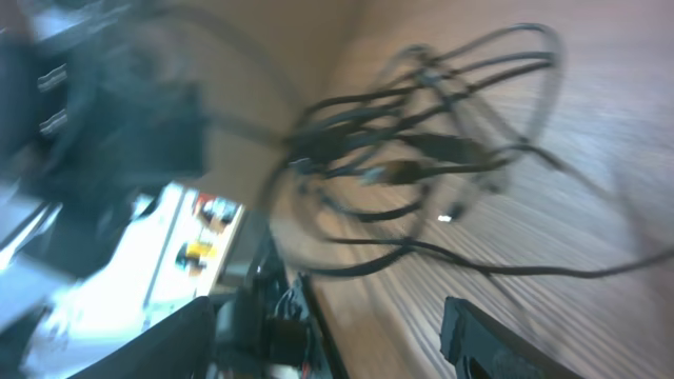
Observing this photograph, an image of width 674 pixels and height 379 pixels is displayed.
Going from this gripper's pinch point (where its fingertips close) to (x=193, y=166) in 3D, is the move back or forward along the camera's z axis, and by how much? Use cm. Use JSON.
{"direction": "forward", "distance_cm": 9.9}

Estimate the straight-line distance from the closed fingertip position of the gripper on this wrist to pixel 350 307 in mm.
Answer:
383

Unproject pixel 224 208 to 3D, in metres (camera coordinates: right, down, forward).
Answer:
(-0.670, 0.126, 2.102)

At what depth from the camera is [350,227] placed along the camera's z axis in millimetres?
525

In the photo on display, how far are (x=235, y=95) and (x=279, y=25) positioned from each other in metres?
0.200

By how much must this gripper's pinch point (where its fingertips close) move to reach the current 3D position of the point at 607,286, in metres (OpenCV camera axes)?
(0.168, 0.025, 0.112)

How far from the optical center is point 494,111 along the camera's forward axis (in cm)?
33.4

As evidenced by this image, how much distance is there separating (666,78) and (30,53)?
357 millimetres

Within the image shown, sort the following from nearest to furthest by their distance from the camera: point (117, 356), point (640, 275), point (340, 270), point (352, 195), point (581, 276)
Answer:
point (117, 356)
point (640, 275)
point (581, 276)
point (340, 270)
point (352, 195)

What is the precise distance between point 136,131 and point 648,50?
326mm

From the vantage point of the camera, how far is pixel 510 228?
279 mm

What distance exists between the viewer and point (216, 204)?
212.2 centimetres

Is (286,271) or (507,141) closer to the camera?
(507,141)

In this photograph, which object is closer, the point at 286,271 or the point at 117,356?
the point at 117,356

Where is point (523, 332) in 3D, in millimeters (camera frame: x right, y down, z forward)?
(137, 103, 243)

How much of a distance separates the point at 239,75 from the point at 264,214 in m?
0.381

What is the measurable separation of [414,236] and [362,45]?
0.500m

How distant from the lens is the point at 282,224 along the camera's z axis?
2.752 ft

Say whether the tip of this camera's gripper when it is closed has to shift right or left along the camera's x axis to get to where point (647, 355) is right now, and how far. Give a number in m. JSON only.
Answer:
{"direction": "right", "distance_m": 0.169}

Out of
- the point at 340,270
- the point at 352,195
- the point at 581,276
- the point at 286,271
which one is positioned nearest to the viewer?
the point at 581,276

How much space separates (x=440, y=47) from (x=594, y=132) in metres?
0.261

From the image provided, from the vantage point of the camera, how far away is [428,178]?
0.394 m

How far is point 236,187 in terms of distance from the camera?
3.046 feet

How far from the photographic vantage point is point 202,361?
3.38 inches

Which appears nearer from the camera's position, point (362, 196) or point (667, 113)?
point (667, 113)

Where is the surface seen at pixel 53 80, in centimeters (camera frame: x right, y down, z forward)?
(-13.6, -5.2, 16.4)

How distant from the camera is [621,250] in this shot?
0.207 meters
